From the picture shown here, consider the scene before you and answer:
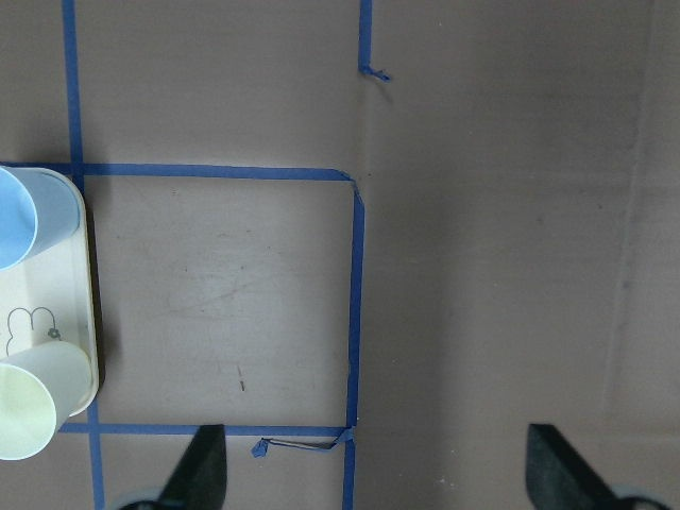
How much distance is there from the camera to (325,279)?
1.436ft

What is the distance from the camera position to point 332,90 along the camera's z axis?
1.343 feet

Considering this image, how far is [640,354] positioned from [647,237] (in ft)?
0.360

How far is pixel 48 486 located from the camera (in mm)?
469

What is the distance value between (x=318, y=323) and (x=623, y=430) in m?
0.310

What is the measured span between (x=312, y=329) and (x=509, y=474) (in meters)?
0.239

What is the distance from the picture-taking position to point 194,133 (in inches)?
16.27

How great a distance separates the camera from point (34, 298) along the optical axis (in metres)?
0.435

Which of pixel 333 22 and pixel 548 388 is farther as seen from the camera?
pixel 548 388

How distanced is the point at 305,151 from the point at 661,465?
1.492ft

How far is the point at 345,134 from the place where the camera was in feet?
1.363

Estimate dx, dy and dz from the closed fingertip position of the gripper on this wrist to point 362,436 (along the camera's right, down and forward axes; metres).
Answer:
(0.007, 0.111, 0.304)

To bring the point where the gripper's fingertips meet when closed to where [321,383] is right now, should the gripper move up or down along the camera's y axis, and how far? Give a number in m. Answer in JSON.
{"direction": "down", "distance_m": 0.059}

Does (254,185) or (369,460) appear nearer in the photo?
(254,185)

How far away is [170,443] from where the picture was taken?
46.2cm

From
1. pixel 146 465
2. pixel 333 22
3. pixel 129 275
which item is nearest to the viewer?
pixel 333 22

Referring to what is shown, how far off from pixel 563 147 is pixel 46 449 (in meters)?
0.545

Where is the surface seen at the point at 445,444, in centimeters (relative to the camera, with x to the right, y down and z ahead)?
(9.8, 17.8, 46.8)

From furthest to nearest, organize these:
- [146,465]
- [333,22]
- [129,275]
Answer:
1. [146,465]
2. [129,275]
3. [333,22]

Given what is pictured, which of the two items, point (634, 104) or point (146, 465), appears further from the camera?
point (146, 465)

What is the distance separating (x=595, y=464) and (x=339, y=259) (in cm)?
32.0

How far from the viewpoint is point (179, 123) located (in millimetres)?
412

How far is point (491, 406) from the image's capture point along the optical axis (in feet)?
1.516

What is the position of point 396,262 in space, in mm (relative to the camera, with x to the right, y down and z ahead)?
(48, 5, 436)

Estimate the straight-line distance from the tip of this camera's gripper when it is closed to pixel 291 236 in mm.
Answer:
286

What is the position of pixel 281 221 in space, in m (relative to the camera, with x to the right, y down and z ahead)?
(-0.053, -0.031, 0.427)

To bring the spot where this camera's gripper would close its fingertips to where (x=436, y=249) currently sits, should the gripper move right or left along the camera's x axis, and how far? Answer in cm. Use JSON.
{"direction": "right", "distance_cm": 7.0}
